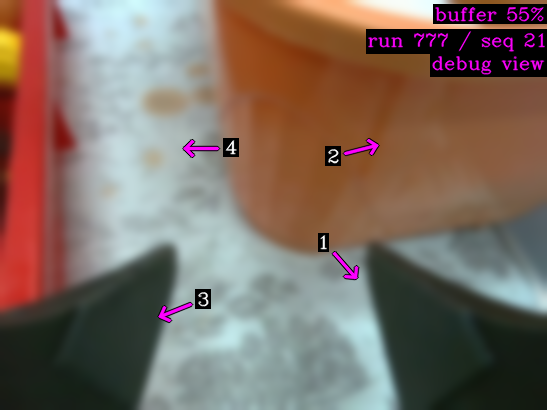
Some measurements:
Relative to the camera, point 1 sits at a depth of 0.227 m.
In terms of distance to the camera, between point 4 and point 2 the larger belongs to point 4.
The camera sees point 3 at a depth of 0.128 m.
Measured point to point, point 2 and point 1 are 0.114 m apart.
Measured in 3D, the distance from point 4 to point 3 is 0.172 m.
